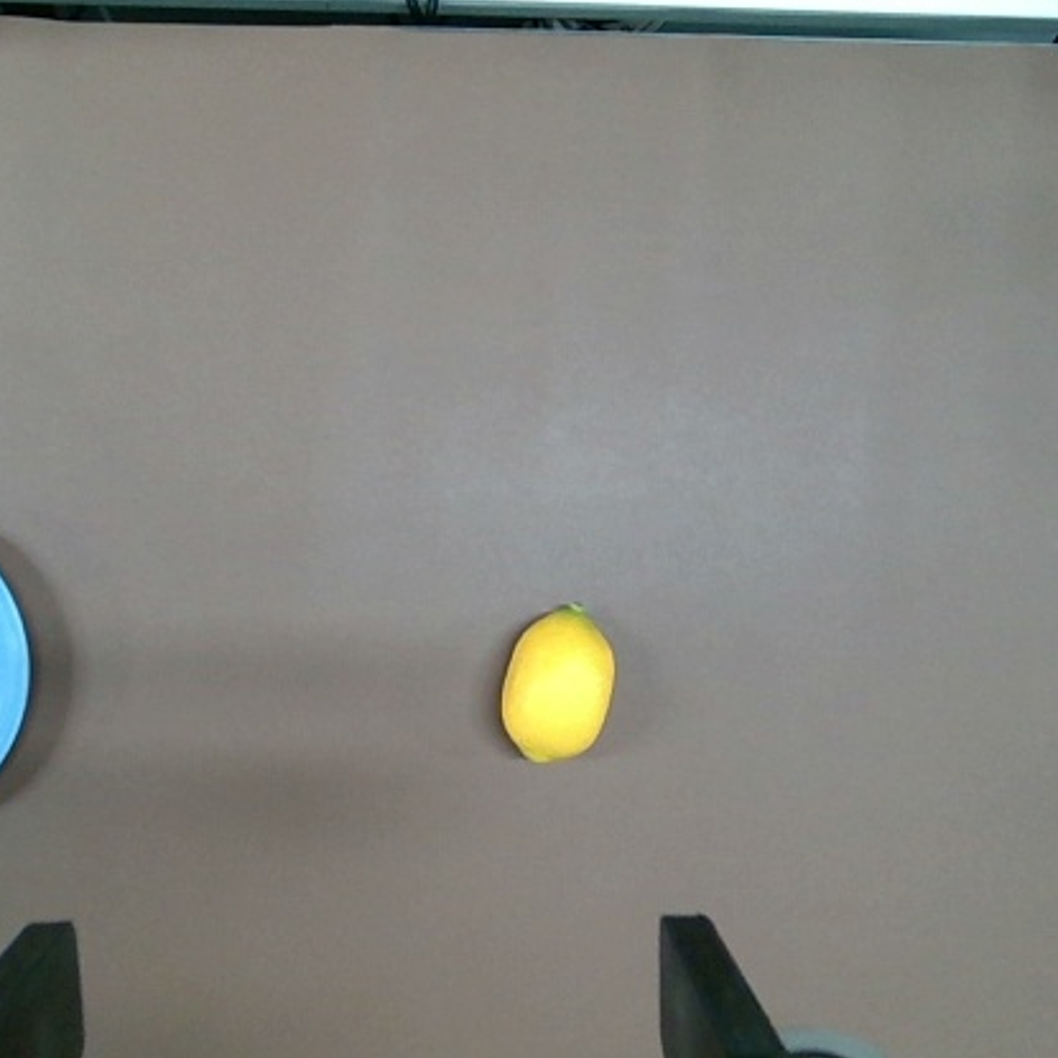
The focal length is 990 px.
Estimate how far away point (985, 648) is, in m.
0.59
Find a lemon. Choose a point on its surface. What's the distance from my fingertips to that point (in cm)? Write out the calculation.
Where the fingertips would meet: pixel (372, 931), depth: about 16.4 cm
Lemon: pixel (559, 681), depth: about 54.2 cm
Ahead = object depth - fingertip depth = 54.2 - 16.4 = 37.8 cm
Right of the fingertips: about 7.8 cm
Down from the fingertips: about 0.0 cm
Total distance = sqrt(ahead^2 + right^2 + down^2) = sqrt(37.8^2 + 7.8^2 + 0.0^2) = 38.6 cm
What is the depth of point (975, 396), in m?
0.59
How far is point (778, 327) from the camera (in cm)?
59.0
